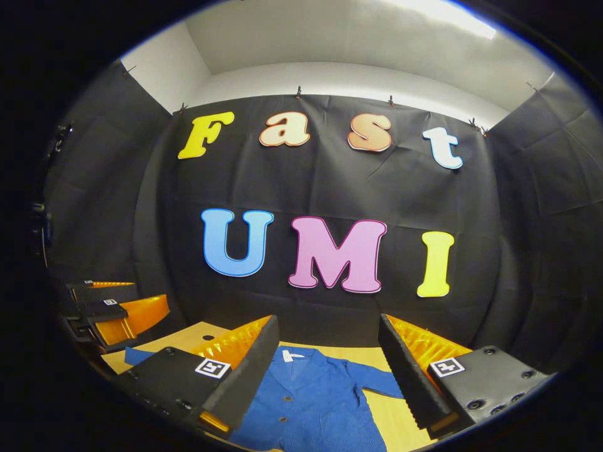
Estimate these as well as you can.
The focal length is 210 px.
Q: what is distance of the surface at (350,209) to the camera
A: Approximately 75.7 cm
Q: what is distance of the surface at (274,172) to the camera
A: Approximately 82.8 cm
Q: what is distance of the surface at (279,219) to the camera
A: Approximately 79.5 cm
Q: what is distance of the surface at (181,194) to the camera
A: Approximately 84.3 cm
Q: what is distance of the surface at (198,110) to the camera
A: Approximately 90.6 cm
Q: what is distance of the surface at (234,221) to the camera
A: Approximately 81.8 cm
